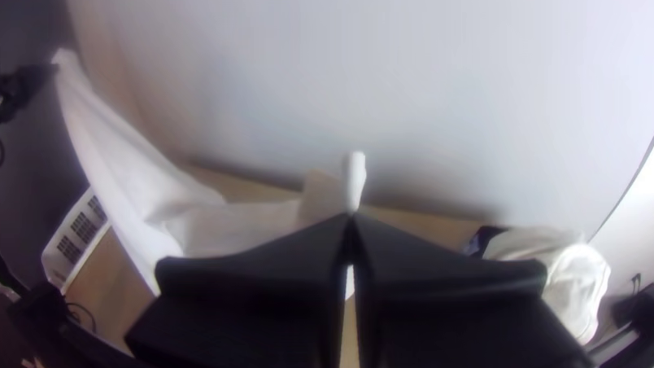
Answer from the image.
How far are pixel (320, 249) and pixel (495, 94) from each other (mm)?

562mm

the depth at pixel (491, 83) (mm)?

456mm

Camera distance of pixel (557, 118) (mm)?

435mm

